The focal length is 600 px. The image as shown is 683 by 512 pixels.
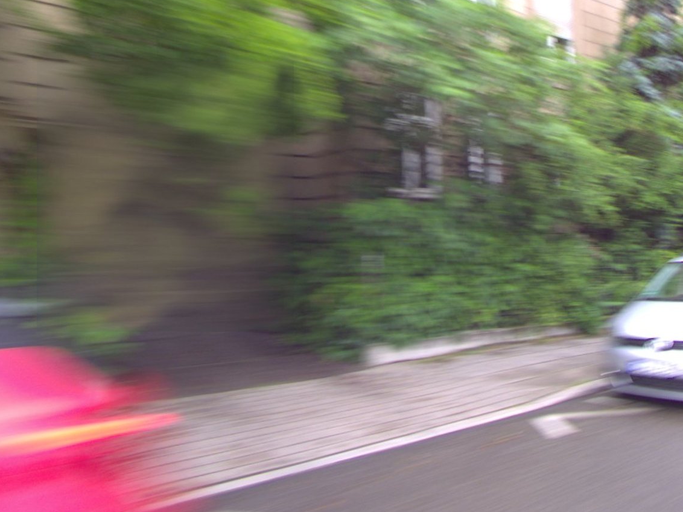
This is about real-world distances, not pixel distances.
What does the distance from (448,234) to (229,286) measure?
6.85m

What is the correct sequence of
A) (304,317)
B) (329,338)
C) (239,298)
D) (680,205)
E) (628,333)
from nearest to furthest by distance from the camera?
(628,333)
(329,338)
(304,317)
(680,205)
(239,298)

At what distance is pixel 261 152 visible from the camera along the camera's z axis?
37.1ft

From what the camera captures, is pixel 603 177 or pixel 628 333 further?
pixel 603 177

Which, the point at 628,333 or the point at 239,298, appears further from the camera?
the point at 239,298

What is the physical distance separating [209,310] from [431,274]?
5.78 metres

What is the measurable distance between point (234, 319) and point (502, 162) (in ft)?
19.7

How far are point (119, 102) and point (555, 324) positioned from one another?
24.0 feet

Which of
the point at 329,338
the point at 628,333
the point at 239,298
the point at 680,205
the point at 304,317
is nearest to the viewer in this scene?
the point at 628,333

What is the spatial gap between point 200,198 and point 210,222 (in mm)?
843

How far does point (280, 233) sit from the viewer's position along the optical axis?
9.86m

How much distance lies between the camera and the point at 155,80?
19.9ft

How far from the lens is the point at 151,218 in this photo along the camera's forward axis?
18.9 meters

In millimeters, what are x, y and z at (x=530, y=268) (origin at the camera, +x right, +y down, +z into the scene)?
(3074, 193, 9450)

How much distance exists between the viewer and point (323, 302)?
26.9 feet

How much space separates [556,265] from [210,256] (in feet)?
26.9

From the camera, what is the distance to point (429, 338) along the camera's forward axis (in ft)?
27.4

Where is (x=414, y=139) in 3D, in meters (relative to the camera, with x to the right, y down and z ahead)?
(1.01, -1.55, 8.17)

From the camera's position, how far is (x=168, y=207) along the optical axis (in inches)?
681

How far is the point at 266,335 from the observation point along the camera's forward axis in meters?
10.1

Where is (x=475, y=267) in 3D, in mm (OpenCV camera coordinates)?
(2054, 170, 9008)

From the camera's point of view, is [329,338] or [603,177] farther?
[603,177]

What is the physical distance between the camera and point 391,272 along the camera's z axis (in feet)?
26.4
